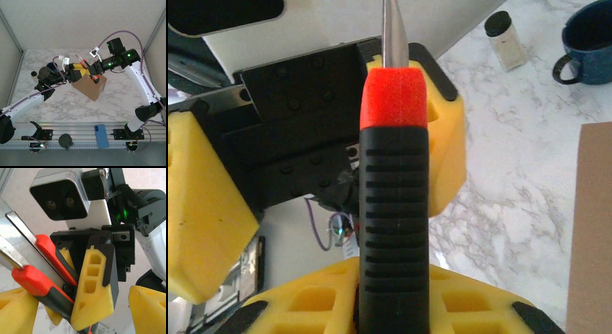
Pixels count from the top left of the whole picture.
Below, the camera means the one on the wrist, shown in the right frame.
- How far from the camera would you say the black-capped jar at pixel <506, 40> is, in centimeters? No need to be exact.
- 47 centimeters.
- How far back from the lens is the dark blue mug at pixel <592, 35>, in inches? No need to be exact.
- 17 inches.
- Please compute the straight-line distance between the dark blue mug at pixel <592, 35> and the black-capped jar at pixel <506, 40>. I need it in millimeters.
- 125 millimeters.
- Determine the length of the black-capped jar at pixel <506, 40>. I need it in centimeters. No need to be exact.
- 11 centimeters.
